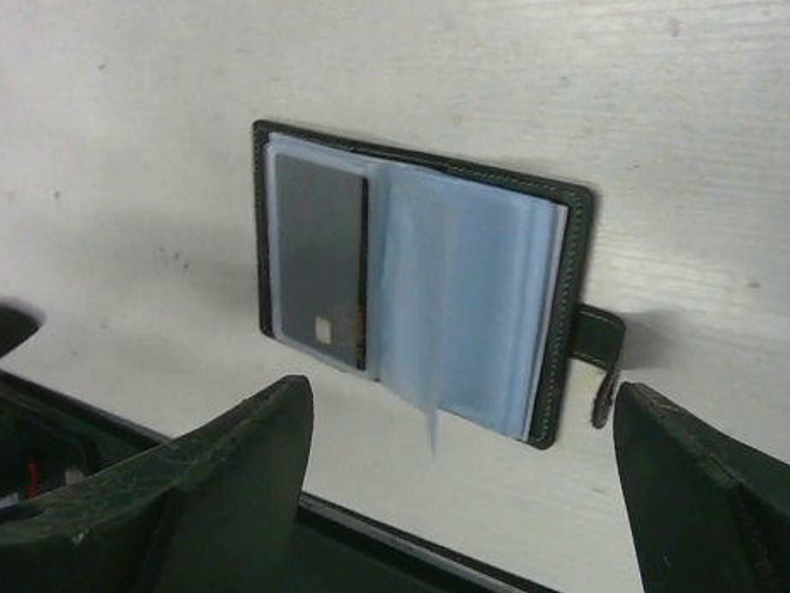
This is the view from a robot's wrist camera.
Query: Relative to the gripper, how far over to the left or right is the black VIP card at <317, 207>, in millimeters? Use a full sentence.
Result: Measured left/right from the fingertips, the black VIP card at <317, 207> sits 62 mm left.
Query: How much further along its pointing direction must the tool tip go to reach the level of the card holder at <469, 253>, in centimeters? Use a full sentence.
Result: The along-axis distance from the fingertips to the card holder at <469, 253> works out to 9.2 cm.
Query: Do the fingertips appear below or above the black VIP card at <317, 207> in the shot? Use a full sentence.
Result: The fingertips appear below the black VIP card at <317, 207> in the shot.
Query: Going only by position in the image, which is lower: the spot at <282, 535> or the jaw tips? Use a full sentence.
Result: The spot at <282, 535> is lower in the image.
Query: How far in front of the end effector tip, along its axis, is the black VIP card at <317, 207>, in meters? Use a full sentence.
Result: Measured along the approach axis, the fingertips are short of the black VIP card at <317, 207> by 0.127 m.
